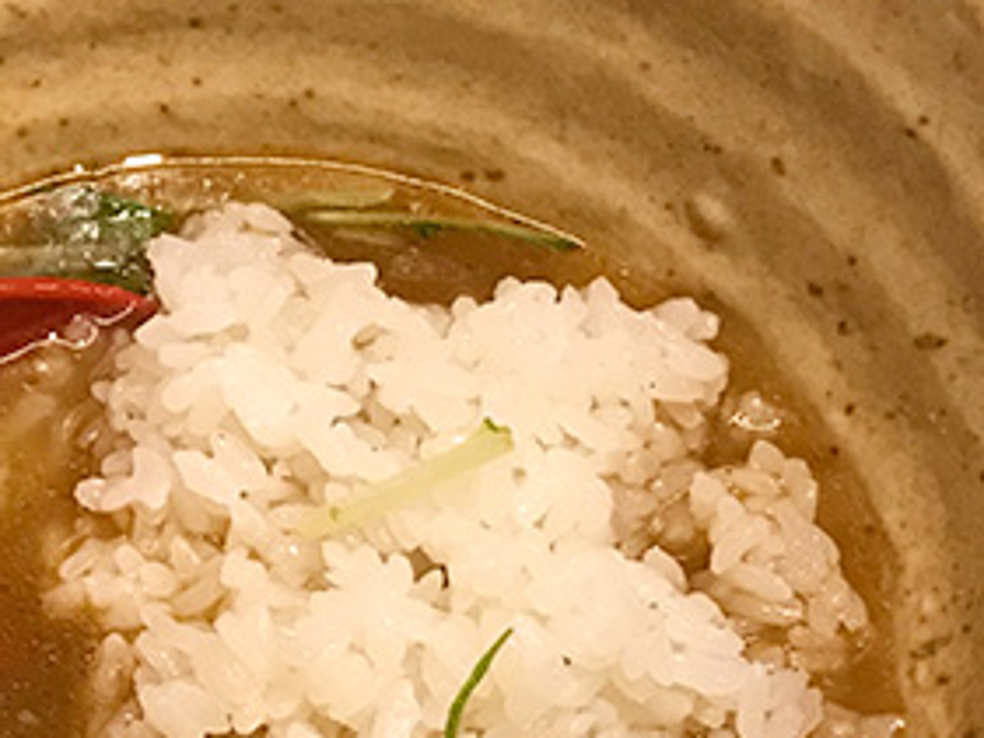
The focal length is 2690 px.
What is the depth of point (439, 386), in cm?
28.5
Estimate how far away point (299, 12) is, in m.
0.303
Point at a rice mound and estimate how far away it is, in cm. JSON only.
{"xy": [418, 589], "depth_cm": 27.6}
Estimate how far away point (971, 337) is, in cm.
26.7
